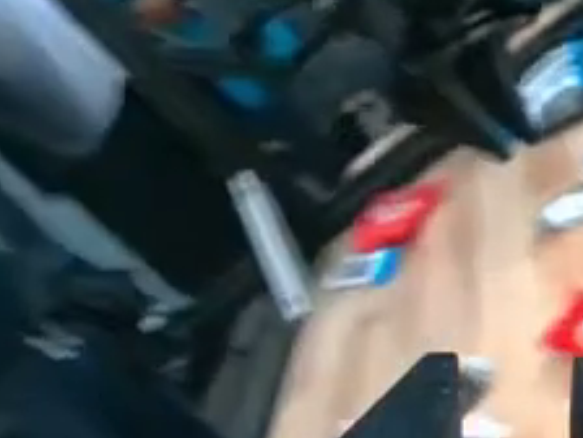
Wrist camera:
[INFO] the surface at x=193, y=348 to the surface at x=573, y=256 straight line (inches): 21.0
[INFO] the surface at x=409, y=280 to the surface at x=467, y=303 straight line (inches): 3.8
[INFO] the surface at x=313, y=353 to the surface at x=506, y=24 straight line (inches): 11.4
